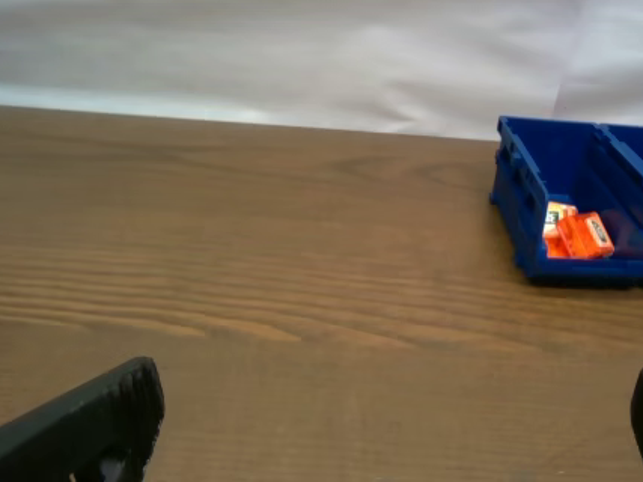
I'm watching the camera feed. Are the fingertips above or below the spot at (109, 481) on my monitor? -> above
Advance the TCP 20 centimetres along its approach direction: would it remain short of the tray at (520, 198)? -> yes
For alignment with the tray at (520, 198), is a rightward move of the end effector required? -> yes
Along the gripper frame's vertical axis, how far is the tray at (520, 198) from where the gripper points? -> down: 9.7 centimetres
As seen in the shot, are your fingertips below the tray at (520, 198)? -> yes
